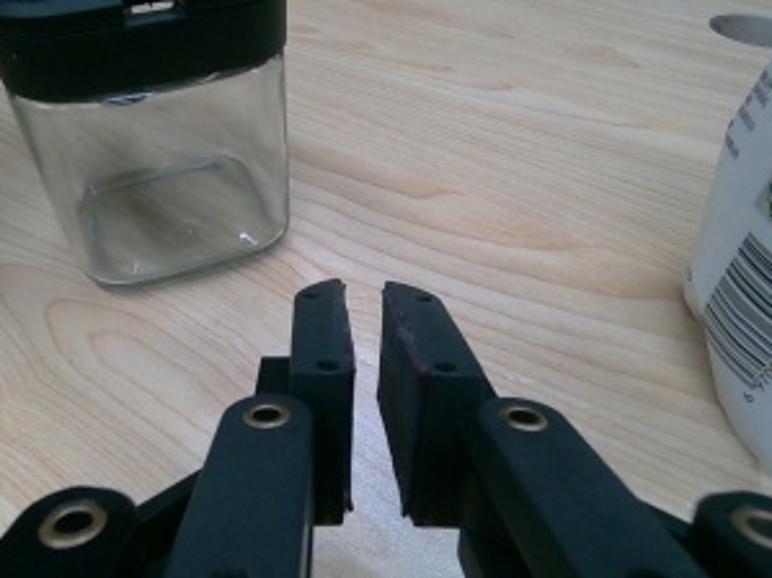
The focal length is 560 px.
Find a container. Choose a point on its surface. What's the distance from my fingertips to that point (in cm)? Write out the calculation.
Where the fingertips would meet: pixel (361, 342), depth ≈ 11.2 cm
Container: pixel (145, 83), depth ≈ 12.9 cm
Ahead = object depth - fingertip depth = 12.9 - 11.2 = 1.7 cm
Right of the fingertips ≈ -4.8 cm
Down from the fingertips ≈ -5.8 cm
Distance = √(ahead² + right² + down²) = √(1.7² + (-4.8)² + (-5.8)²) = 7.7 cm
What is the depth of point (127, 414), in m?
0.151
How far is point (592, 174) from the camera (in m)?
0.227
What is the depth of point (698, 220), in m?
0.207
